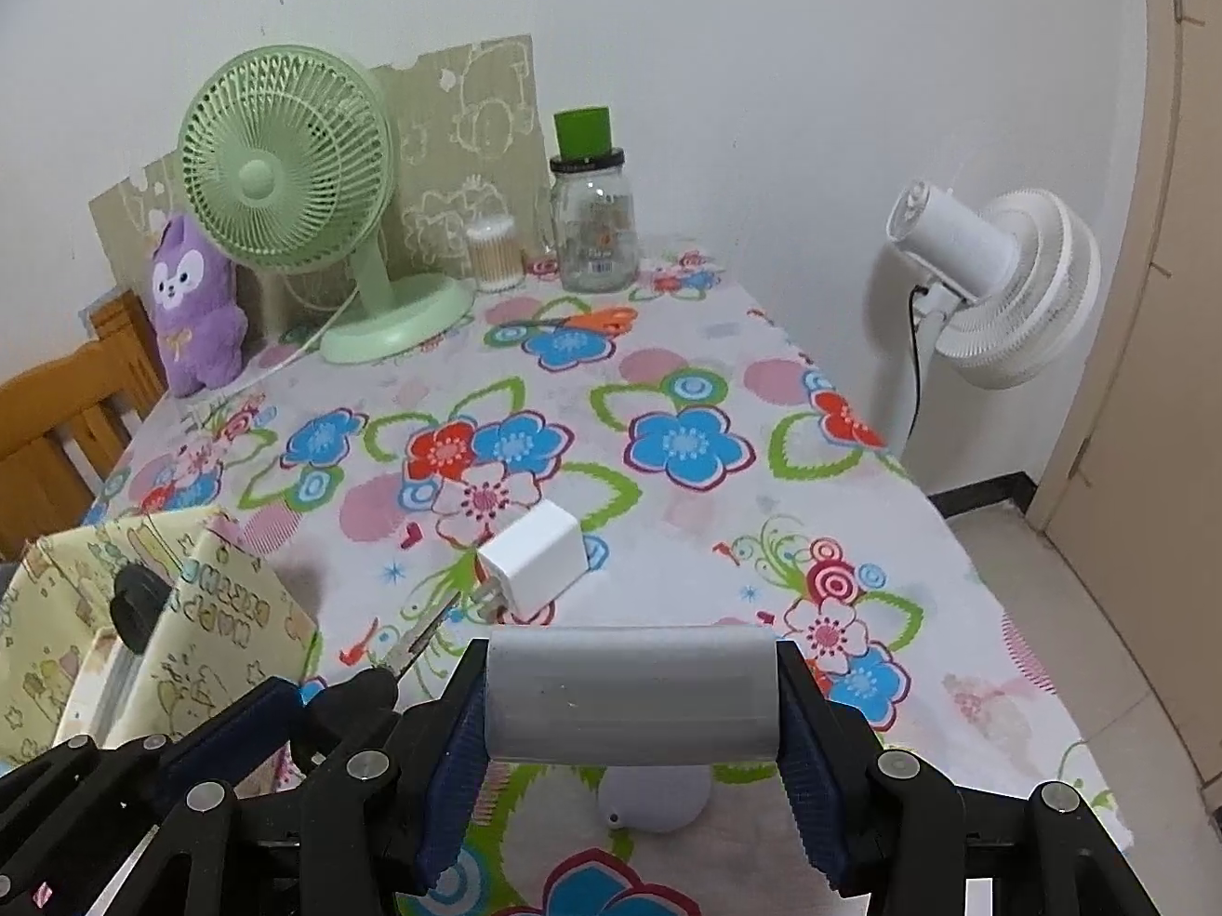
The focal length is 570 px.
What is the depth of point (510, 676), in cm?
10.1
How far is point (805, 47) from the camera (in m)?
0.508
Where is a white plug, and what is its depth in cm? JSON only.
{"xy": [532, 561], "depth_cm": 26.0}
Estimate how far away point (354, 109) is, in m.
0.317
